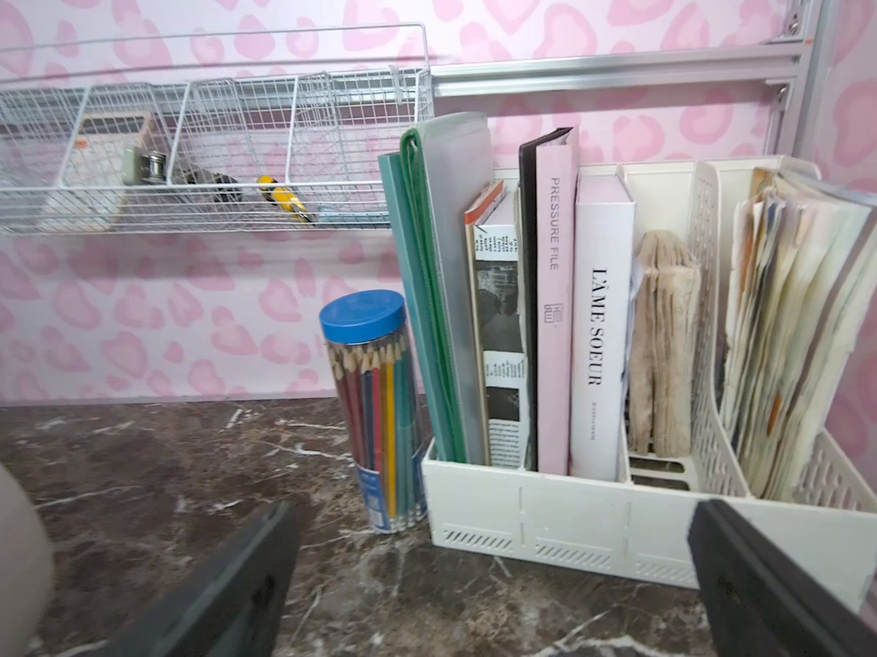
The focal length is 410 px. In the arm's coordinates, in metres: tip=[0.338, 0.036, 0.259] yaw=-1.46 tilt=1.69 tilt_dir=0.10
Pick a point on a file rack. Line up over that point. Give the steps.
File rack: pixel (604, 533)
Going straight down, the gripper lands: below the picture
Gap right in the picture ≈ 0.075 m
Gap up in the picture ≈ 0.173 m
Picture right, in the arm's axes = (cos(yaw), sin(yaw)) = (cos(-1.46), sin(-1.46)) = (0.111, -0.994)
Picture up, in the arm's axes = (-sin(yaw), cos(yaw)) = (0.994, 0.111)
Move = gap right × picture right + gap up × picture up = 0.075 × (0.111, -0.994) + 0.173 × (0.994, 0.111) = (0.180, -0.055) m
Target = tip + move = (0.338, 0.036) + (0.180, -0.055) = (0.518, -0.019) m
Distance to move = √(0.180² + (-0.055)²) = 0.188 m
Lined up before moving (within 0.02 m)? 0.188 ≥ 0.02, so no
